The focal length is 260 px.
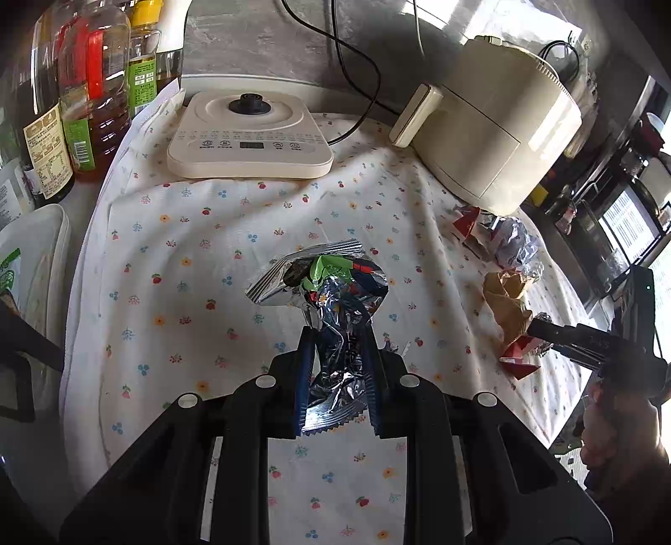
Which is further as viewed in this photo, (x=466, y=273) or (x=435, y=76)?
(x=435, y=76)

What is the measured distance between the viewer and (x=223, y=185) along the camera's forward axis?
207mm

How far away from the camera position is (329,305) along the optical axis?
0.359 feet

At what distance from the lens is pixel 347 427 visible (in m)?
0.135

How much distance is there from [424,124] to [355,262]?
0.365m

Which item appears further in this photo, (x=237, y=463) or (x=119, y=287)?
(x=119, y=287)

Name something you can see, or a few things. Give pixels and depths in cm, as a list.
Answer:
- crinkled silver snack wrapper [336, 302]: 11.0 cm

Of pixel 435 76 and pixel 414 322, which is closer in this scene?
pixel 414 322

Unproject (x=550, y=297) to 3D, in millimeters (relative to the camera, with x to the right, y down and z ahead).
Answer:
(342, 47, 302)

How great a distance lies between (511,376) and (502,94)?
33.4 cm

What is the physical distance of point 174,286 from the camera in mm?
150

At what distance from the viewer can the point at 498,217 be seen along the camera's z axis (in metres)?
0.300

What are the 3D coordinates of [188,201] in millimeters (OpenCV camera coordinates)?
(-123, -56, 186)

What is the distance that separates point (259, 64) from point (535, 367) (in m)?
0.537

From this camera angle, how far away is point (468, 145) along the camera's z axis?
0.960 feet

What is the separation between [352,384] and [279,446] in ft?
0.206

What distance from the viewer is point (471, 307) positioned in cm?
22.8

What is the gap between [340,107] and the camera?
0.393m
